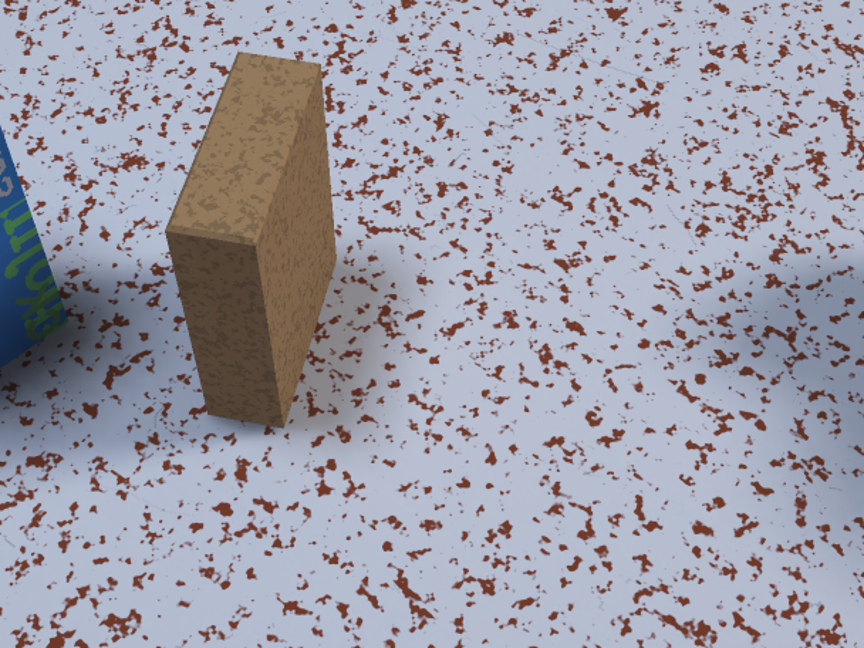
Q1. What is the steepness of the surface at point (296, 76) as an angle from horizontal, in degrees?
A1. 0 deg.

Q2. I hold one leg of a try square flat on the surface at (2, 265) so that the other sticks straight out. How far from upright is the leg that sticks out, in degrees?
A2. 90 deg.

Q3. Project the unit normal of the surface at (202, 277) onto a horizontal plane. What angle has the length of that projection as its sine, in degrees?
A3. 90 deg.

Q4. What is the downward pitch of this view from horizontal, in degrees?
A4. 54 deg.

